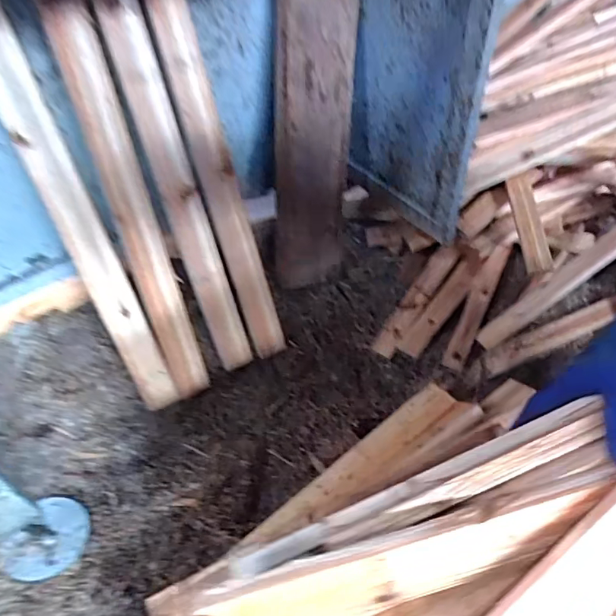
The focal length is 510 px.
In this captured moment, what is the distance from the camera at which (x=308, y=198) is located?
90.6cm

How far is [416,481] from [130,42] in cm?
61.1

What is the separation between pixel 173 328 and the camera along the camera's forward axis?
0.819 meters

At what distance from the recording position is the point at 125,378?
2.934 feet

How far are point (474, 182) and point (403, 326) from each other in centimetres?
28.2

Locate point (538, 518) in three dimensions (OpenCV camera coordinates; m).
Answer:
(0.157, 0.143, 0.319)

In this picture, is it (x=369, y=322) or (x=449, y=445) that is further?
(x=369, y=322)

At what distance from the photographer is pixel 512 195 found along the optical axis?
34.10 inches

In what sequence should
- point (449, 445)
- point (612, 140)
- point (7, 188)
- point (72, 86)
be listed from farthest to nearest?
point (612, 140), point (7, 188), point (72, 86), point (449, 445)

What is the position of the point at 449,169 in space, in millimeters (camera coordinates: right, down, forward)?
(230, -219, 810)

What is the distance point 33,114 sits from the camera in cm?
65.0

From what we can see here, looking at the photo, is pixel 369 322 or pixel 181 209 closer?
pixel 181 209

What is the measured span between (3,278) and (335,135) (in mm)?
561

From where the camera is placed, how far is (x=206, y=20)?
2.515ft

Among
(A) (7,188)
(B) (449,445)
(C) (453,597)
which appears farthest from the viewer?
(A) (7,188)

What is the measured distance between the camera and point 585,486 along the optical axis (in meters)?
0.315

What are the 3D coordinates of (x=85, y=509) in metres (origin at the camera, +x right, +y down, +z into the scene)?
(-0.317, 0.294, 0.746)

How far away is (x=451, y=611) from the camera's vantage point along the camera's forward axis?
13.57 inches

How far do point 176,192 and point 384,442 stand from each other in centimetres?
45.9

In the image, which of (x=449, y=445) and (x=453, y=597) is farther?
(x=449, y=445)

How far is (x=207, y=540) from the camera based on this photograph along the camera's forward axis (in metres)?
0.701

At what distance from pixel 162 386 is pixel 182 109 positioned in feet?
1.354

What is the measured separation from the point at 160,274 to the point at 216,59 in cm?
33.3
